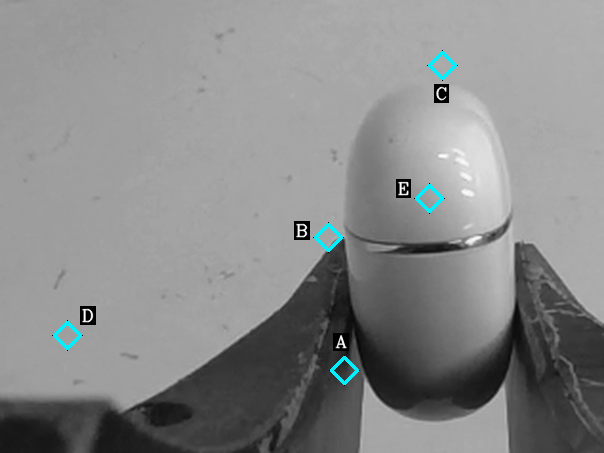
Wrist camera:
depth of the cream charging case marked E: 10.0 centimeters
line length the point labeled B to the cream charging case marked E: 19.4 centimeters
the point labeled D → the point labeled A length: 20.4 centimeters
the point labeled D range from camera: 29.1 centimeters
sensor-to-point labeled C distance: 31.5 centimeters
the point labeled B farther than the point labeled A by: 19.0 centimeters
